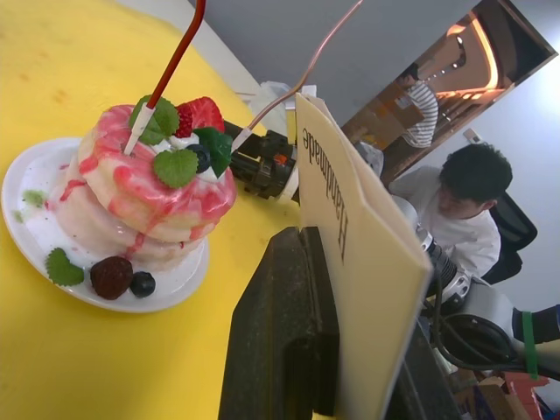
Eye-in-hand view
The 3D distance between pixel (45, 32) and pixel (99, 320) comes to 0.26 m.
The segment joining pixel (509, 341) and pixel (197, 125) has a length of 0.36 m.
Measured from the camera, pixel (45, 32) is 0.29 m away.
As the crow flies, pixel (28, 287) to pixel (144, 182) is 0.07 m.
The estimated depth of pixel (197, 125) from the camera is 0.18 m.
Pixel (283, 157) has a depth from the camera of 0.35 m.
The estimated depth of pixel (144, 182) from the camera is 0.16 m.
